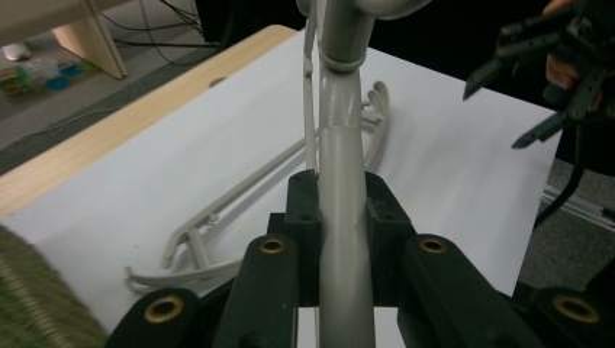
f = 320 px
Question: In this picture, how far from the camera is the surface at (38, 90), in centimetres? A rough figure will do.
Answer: 153 centimetres.

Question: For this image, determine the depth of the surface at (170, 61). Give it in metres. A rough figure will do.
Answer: 1.71 metres.

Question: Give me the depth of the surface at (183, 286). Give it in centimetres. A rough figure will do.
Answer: 31 centimetres.

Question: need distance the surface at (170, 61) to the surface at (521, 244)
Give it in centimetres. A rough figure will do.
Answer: 182 centimetres.

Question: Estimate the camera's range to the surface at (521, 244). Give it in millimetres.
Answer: 355 millimetres.

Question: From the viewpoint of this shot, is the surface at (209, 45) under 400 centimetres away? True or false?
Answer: True.

